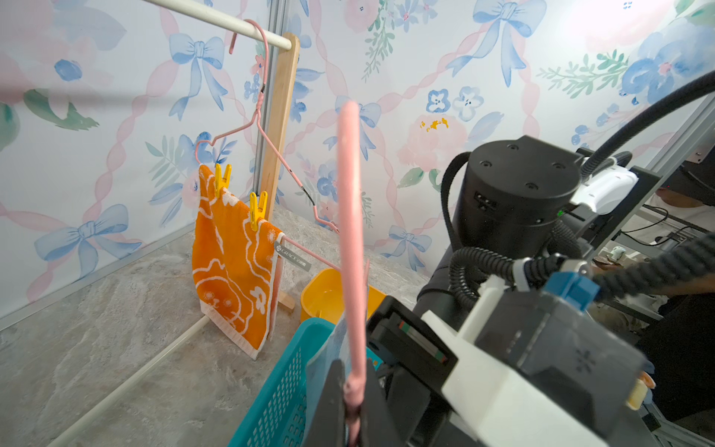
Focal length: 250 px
Behind pixel (113,404), at a greater camera distance, sits pixel (458,132), by 0.344 metres.
In camera coordinates, pixel (156,107) has a depth of 0.498 metres.
The camera is separated from pixel (409,79) by 0.668 metres.
A straight line from pixel (156,107) to pixel (505,381) would be 0.666 metres long.
The segment joining pixel (409,79) and pixel (113,404) has a length of 0.835 metres.
